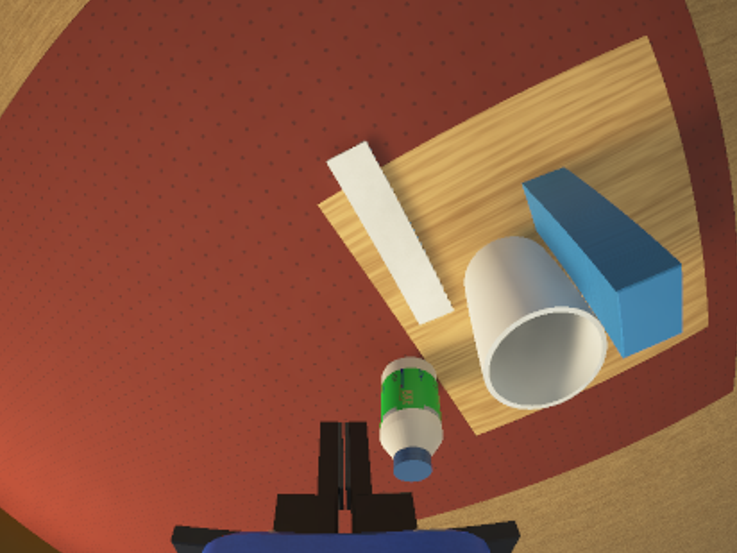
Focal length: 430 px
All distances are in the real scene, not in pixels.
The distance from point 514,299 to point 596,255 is 7 centimeters.
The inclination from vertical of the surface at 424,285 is 90°.
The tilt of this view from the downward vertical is 29°.
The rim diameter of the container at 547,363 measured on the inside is 8 centimeters.
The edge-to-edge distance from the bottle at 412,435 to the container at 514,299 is 7 centimeters.
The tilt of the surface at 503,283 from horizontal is 89°.
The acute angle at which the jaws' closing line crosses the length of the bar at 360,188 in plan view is 61°.
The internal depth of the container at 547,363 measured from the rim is 10 centimeters.
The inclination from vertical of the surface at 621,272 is 0°.
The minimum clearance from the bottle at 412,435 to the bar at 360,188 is 4 centimeters.
